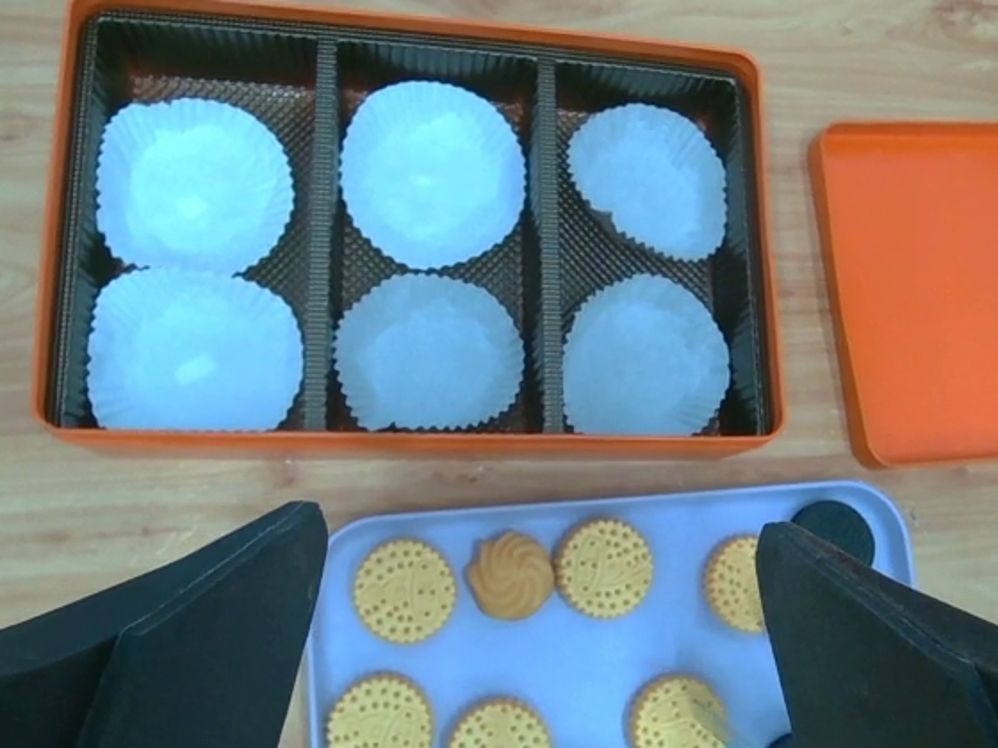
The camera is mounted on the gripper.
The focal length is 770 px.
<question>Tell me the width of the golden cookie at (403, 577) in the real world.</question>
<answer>It's about 4.7 cm across.</answer>
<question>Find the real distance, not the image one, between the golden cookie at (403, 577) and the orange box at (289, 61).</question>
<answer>Somewhere around 25.2 cm.</answer>
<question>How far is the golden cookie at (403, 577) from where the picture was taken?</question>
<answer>I'd say 35.4 cm.</answer>
